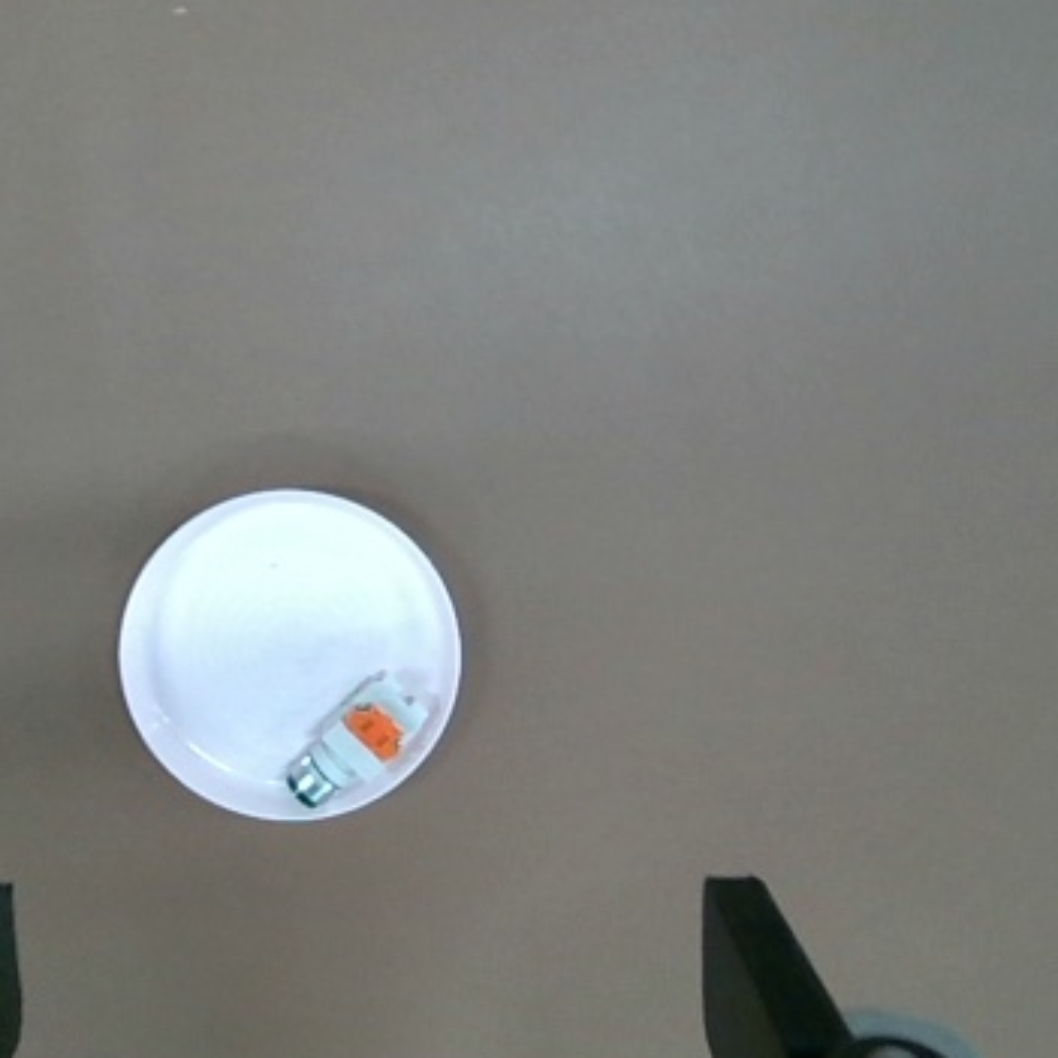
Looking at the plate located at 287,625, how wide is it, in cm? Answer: approximately 18.6 centimetres
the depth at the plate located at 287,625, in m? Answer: approximately 0.641 metres
